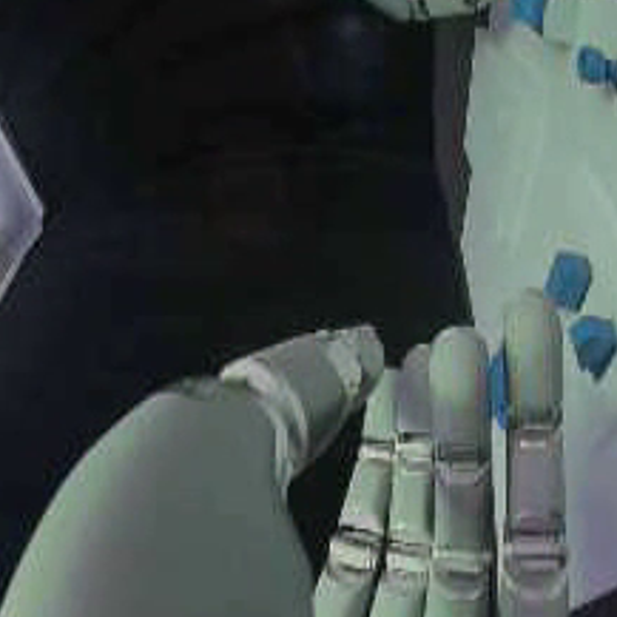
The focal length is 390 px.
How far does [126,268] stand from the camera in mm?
1053

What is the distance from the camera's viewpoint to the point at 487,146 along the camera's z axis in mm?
348

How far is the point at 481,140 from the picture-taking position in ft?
1.192

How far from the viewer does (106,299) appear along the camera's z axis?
39.64 inches

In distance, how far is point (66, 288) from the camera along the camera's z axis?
1109 mm

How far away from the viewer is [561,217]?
203 millimetres

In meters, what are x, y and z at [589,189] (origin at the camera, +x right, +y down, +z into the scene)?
(0.142, -0.058, 0.172)

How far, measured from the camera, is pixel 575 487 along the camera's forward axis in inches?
6.60

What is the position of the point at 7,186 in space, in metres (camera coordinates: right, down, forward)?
(-1.308, -0.541, 1.425)

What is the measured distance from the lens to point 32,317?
1096 mm

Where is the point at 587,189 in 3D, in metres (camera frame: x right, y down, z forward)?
(0.142, -0.059, 0.175)

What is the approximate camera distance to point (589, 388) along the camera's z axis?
0.163 metres
